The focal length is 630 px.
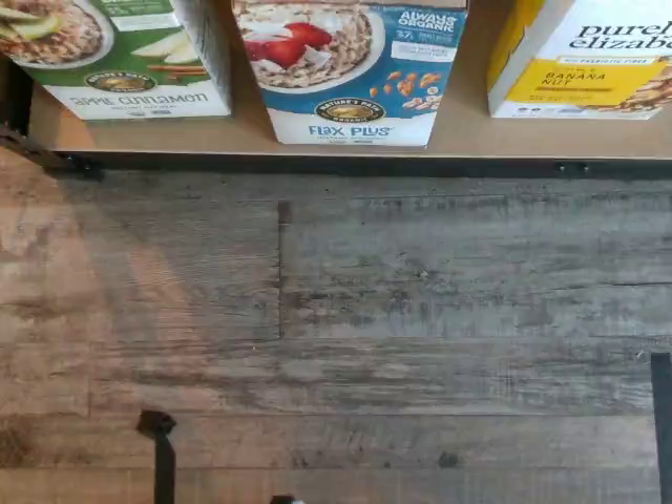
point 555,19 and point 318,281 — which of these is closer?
point 555,19

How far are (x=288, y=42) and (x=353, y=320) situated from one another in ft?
0.959

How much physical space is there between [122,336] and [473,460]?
345 millimetres

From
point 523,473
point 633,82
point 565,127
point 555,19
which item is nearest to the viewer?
point 555,19

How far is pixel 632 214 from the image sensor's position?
595 mm

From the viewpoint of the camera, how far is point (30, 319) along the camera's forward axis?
60.5 cm

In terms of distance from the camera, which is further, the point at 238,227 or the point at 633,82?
the point at 238,227

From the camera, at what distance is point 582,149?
1.731 feet

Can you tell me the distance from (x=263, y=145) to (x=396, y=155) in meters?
0.112

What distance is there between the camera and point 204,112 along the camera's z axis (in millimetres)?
518

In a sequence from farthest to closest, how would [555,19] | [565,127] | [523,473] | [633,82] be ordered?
[523,473] > [565,127] > [633,82] > [555,19]

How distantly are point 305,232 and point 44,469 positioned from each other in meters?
0.328

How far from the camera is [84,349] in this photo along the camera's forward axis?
1.970 ft

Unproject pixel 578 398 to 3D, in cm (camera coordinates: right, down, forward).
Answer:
(21.2, 12.3, 58.1)

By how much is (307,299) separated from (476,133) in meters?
0.214

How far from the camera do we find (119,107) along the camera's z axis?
500 millimetres

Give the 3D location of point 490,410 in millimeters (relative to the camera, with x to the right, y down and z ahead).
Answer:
(134, 134, 582)

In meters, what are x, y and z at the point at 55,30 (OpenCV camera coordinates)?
(-0.173, -0.139, 0.381)

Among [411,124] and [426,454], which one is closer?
[411,124]

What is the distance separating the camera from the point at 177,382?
594 millimetres

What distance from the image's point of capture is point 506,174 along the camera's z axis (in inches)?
23.10

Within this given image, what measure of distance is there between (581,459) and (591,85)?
33.0 centimetres

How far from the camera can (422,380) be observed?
58.6 centimetres
